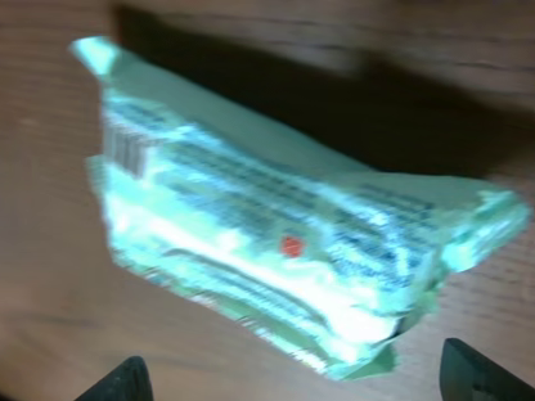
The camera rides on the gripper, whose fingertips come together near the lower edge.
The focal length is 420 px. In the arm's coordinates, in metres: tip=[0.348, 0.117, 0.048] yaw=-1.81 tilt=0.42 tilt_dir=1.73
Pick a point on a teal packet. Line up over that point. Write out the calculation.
Teal packet: at (310, 243)
Going straight down, the gripper lands at: (310, 325)
Error right in the image ≈ -0.002 m
Error up in the image ≈ 0.024 m
Image right, in the arm's axes = (cos(yaw), sin(yaw)) = (cos(-1.81), sin(-1.81)) = (-0.237, -0.972)
Image up, in the arm's axes = (-sin(yaw), cos(yaw)) = (0.972, -0.237)
Move = error right × image right + error up × image up = -0.002 × (-0.237, -0.972) + 0.024 × (0.972, -0.237) = (0.024, -0.004) m
New position = tip + move = (0.348, 0.117) + (0.024, -0.004) = (0.372, 0.113) m
Distance to move = √(0.024² + (-0.004)²) = 0.024 m
Lined up before the move (within 0.02 m)? 0.024 ≥ 0.02, so no
